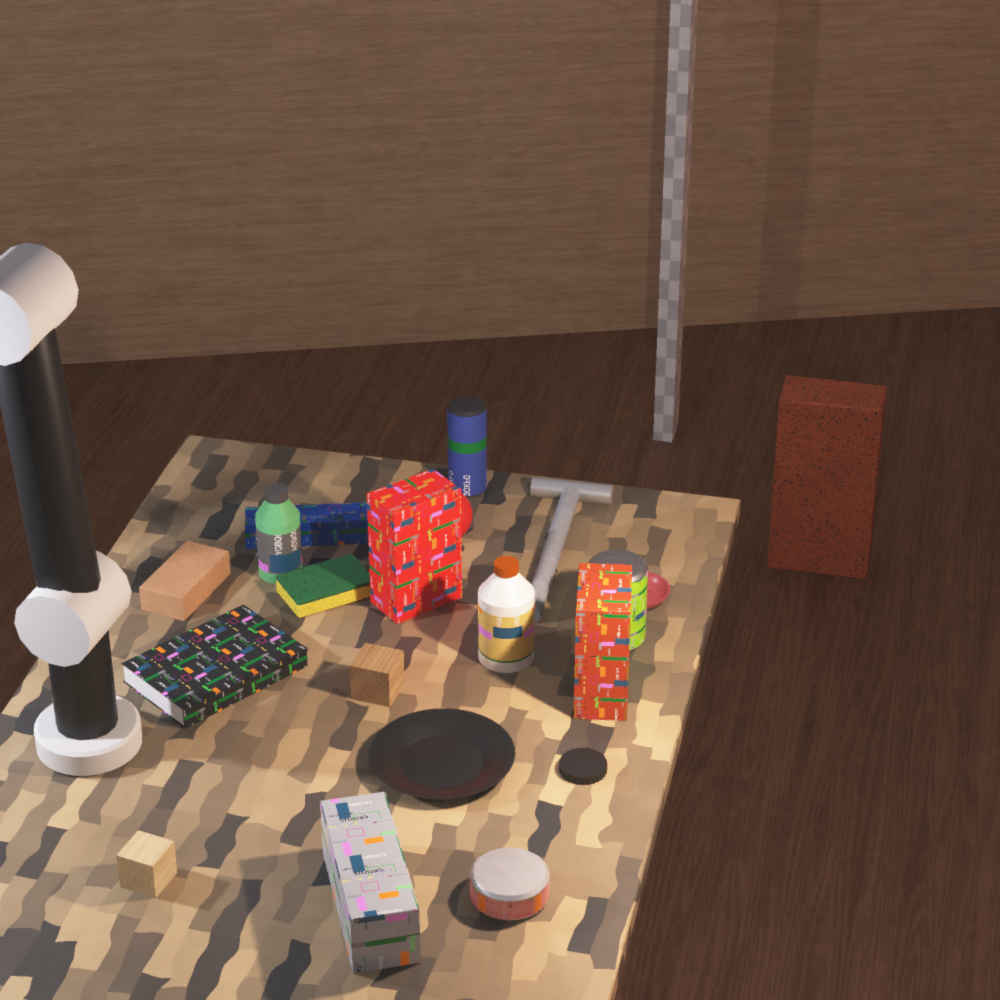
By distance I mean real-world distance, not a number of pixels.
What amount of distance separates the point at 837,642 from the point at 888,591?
0.691ft

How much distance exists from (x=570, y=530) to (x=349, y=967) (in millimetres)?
871

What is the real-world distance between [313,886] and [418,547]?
0.531 m

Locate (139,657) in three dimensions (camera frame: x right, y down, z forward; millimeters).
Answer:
(-436, 191, 2838)

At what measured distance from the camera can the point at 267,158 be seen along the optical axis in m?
5.195

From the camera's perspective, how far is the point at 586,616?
106.29 inches

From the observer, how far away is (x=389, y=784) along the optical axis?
8.693 ft

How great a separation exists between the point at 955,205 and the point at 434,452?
4.609 feet

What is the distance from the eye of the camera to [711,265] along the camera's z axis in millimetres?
5480

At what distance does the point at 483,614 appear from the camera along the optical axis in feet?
9.280

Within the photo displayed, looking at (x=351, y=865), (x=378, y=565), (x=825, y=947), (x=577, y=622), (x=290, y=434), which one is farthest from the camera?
(x=290, y=434)

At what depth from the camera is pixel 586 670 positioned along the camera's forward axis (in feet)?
8.991

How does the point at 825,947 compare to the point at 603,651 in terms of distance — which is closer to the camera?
the point at 603,651

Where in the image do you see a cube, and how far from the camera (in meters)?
(377,674), 2.779 meters

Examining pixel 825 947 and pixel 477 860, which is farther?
pixel 825 947

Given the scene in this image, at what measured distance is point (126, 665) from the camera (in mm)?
2824

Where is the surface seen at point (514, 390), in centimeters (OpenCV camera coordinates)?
(3.3, -24.7, 529.3)

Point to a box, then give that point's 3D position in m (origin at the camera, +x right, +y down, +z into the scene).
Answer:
(602, 641), at (0.119, 0.164, 2.717)

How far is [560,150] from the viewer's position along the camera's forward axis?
527.6 centimetres
